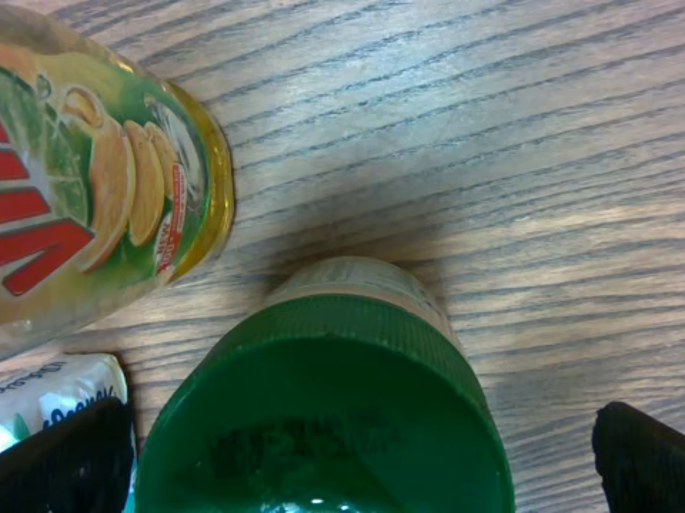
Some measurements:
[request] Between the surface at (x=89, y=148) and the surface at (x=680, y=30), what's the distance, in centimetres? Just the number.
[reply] 16.9
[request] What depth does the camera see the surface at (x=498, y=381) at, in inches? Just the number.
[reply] 6.2
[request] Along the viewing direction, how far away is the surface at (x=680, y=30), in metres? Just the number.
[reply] 0.138
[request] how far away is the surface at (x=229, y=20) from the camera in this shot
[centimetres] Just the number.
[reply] 14.9
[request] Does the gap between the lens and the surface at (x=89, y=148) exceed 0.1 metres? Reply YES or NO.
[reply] NO
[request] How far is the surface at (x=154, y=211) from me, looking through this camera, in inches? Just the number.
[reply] 4.2
